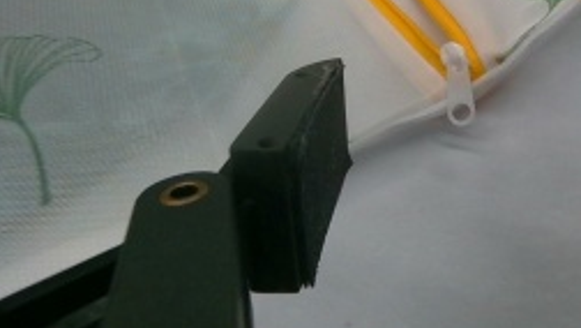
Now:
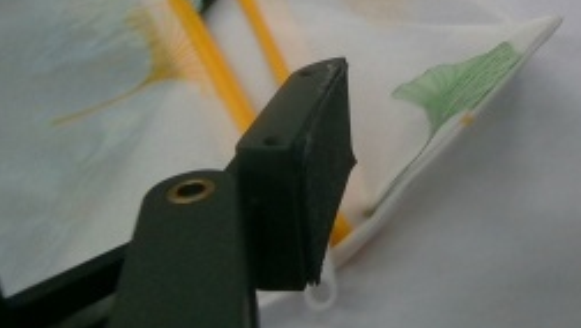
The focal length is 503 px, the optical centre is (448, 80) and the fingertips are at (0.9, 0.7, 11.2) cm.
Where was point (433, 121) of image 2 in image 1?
[549, 2]
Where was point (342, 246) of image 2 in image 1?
[478, 82]
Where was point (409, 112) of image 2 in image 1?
[524, 1]
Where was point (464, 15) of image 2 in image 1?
out of view
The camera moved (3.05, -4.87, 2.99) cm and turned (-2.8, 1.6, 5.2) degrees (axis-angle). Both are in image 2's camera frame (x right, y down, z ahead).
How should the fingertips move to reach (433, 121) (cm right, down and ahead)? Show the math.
Match in image 1: (549, 2)
Lens distortion: small
Without the rotation = (549, 2) rotated by (2.8, -1.6, -5.2) degrees = (527, -31)
Parallax in y = -31 - 121 = -152 px
Pixels from centre = -31 - 80 = -111 px
Depth = (focal length * move down - pixels from centre * move ahead) / parallax = (503 * (-4.87) - (-111) * 2.99) / (-152) = (-2449.61 - (-331.89)) / (-152) = -2117.72 / (-152) = 13.9 cm
Right of the camera = (x - centre x) * depth / focal length = (433 - 448) * 13.9 / 503 = -0.4 cm
Down from the camera = (y - centre y) * depth / focal length = (121 - 80) * 13.9 / 503 = 1.1 cm
Offset = (right, down, depth) - fingertips = (-0.4, 1.1, 13.9) - (0.9, 0.7, 11.2) = (-1.3, 0.4, 2.7) cm
Between the fingers? no
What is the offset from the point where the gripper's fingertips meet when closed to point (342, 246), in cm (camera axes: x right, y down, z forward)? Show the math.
Match in image 1: (478, 82)
Lens distortion: small
Without the rotation = (478, 82) rotated by (2.8, -1.6, -5.2) degrees = (463, 55)
Parallax in y = 55 - 246 = -191 px
Pixels from centre = 55 - 80 = -25 px
Depth = (focal length * move down - pixels from centre * move ahead) / parallax = (503 * (-4.87) - (-25) * 2.99) / (-191) = (-2449.61 - (-74.75)) / (-191) = -2374.86 / (-191) = 12.4 cm
Right of the camera = (x - centre x) * depth / focal length = (342 - 448) * 12.4 / 503 = -2.6 cm
Down from the camera = (y - centre y) * depth / focal length = (246 - 80) * 12.4 / 503 = 4.1 cm
Offset = (right, down, depth) - fingertips = (-2.6, 4.1, 12.4) - (0.9, 0.7, 11.2) = (-3.5, 3.4, 1.2) cm
Between the fingers? no
